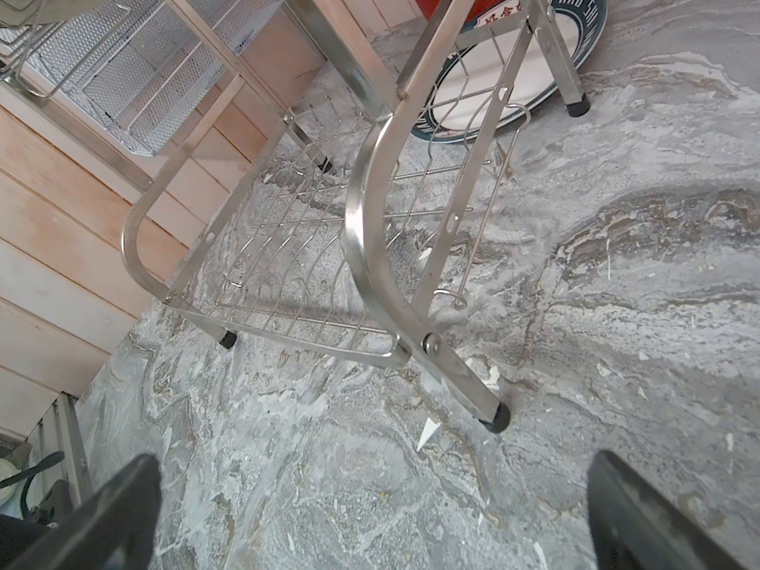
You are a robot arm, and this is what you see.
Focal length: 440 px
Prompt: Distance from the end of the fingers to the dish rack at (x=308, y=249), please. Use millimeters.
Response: 383mm

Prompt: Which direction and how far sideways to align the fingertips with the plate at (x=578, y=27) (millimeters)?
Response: right: 186mm

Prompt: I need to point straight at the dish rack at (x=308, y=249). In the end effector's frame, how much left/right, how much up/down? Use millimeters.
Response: left: 63mm, down: 144mm

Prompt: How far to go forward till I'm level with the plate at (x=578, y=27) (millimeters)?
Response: 352mm

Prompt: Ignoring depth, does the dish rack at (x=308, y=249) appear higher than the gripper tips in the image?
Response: yes

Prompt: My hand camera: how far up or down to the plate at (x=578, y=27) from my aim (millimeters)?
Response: up: 62mm

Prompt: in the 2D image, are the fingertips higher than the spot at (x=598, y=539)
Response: yes

